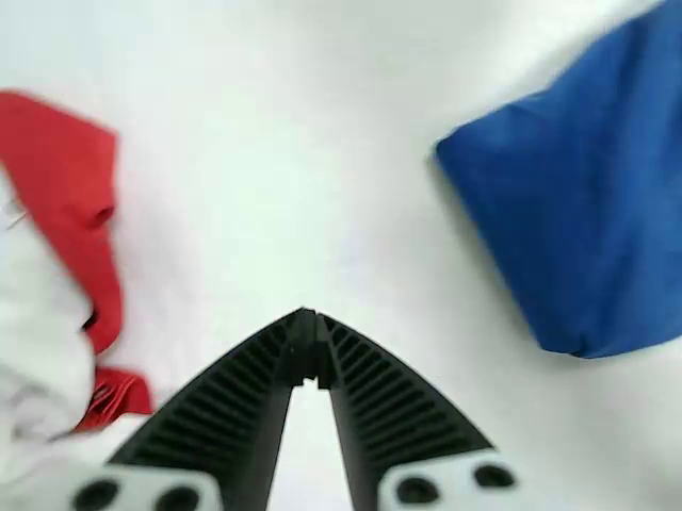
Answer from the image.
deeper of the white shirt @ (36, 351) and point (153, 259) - point (153, 259)
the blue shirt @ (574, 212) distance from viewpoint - 24.1 cm
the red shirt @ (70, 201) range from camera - 25.5 cm
